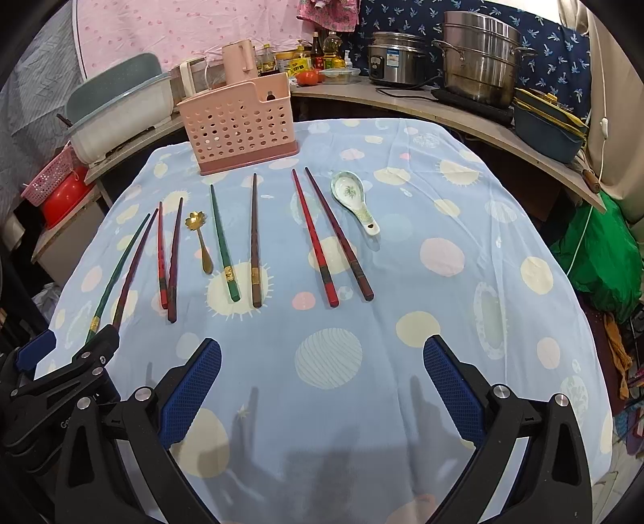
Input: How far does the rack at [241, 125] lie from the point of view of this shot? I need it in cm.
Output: Estimated at 33.5 cm.
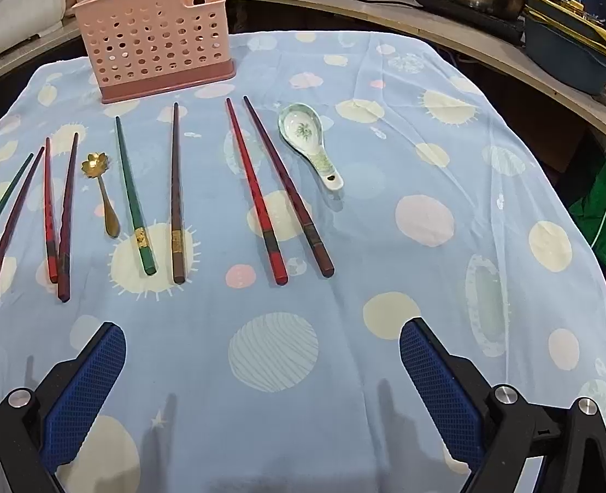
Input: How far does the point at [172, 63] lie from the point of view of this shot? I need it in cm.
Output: Estimated at 35.1 cm.
